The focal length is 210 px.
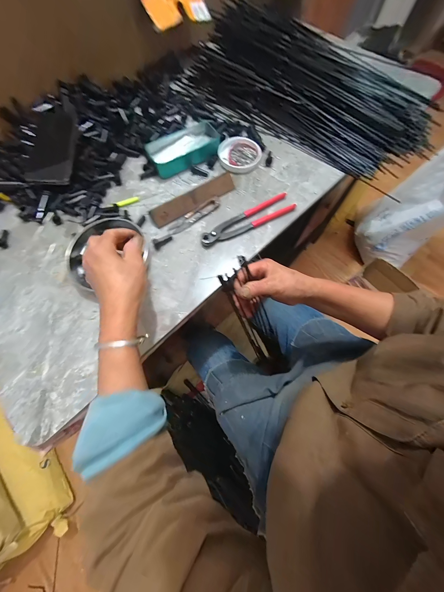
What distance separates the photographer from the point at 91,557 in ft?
0.58

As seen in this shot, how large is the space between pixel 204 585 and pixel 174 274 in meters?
0.34

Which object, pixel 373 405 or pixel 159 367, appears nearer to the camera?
pixel 373 405

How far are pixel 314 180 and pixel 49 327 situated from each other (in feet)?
1.91

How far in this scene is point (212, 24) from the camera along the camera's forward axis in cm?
54.2

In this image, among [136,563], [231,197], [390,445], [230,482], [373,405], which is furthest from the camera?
[230,482]

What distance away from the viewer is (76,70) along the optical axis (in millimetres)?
630

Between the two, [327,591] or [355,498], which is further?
[355,498]

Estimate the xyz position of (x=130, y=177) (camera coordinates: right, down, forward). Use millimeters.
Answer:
(-202, -262, 468)

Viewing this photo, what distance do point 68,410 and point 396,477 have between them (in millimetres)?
388

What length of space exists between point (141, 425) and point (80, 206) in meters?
0.43

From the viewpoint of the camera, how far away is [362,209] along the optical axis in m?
1.31

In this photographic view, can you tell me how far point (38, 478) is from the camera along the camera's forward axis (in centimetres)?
86.8

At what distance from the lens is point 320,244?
1293 mm

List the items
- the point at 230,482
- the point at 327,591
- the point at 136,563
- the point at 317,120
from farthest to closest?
the point at 230,482, the point at 317,120, the point at 136,563, the point at 327,591

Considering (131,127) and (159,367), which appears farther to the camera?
(159,367)

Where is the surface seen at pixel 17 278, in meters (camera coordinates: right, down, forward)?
(-0.377, -0.033, 0.392)

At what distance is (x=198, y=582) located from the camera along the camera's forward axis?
0.13m

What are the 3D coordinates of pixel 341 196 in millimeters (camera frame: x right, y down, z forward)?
(613, -507, 1089)

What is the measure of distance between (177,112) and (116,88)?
0.17 meters

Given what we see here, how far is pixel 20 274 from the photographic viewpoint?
1.290 ft

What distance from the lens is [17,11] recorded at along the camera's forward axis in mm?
546

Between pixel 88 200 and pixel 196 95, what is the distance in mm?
407
